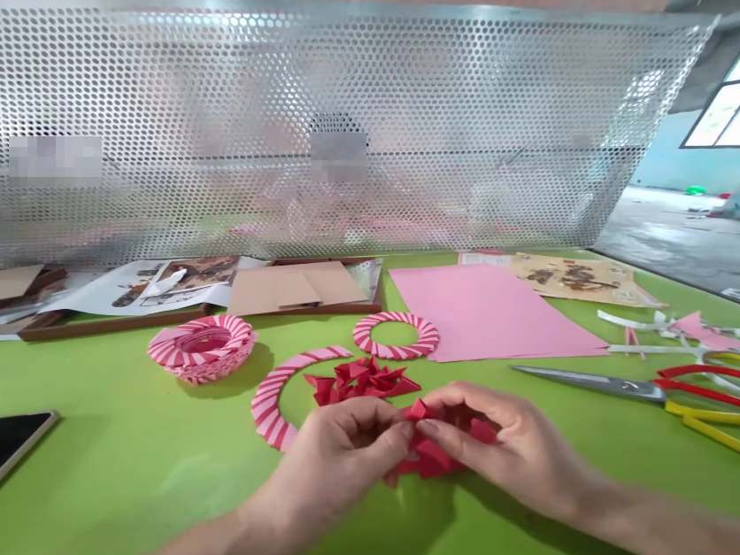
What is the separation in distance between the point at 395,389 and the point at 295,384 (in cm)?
10.3

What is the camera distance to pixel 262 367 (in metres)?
0.318

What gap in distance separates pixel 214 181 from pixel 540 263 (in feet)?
3.622

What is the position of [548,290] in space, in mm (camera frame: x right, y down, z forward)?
(294, 28, 470)

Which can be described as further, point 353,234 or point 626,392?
point 353,234

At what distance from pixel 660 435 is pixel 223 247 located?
2.400 ft

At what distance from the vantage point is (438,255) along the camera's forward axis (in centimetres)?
63.6

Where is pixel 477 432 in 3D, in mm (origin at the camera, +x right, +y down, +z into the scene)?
(81, 155, 218)

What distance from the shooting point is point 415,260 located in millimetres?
599

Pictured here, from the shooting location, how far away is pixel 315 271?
51.4cm

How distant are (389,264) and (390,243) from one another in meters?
0.158

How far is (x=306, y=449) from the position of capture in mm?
164

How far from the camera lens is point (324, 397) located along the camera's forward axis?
267 millimetres

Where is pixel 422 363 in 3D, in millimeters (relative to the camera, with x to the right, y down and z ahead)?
(59, 129, 322)

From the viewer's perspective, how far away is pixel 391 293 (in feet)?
1.564

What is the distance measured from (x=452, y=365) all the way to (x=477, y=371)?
0.026 meters

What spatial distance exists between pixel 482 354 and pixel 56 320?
59.0 centimetres

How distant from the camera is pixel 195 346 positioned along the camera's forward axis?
0.326 metres

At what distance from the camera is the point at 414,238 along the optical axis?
2.428 feet
